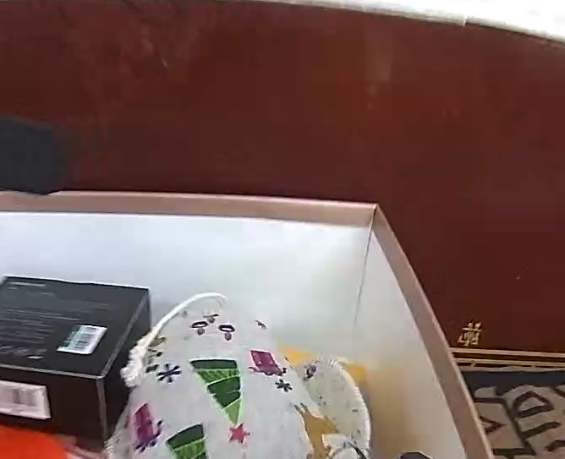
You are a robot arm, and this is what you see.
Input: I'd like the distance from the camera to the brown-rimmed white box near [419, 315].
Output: Approximately 12.3 inches.
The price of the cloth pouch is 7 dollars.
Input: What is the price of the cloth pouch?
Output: 7 dollars
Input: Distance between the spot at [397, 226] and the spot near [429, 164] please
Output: I get 1.8 inches.
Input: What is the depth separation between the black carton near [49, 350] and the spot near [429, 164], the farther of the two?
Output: 3.3 inches behind.
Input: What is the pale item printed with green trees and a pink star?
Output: It looks like a cloth pouch with a festive print and a white cord.
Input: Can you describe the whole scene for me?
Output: An open box with a white inside and brown edges holds a black carton, a patterned fabric item and something bright orange-red. Behind it is a dark reddish-brown surface with a gold mark and gold lines near its lower right. A black and tan patterned material shows at the bottom right corner.
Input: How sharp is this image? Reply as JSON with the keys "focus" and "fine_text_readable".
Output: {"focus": "soft", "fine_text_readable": false}
